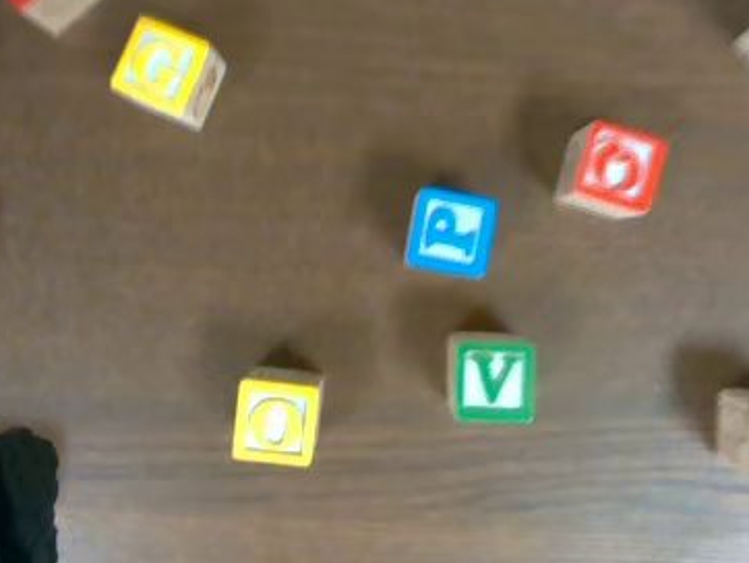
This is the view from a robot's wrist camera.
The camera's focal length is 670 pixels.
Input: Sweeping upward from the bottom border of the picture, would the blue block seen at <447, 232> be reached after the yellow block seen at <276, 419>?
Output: Yes.
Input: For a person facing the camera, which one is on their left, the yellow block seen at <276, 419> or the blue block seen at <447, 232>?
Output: The blue block.
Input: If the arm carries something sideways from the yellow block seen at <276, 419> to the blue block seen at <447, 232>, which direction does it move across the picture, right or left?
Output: Right.
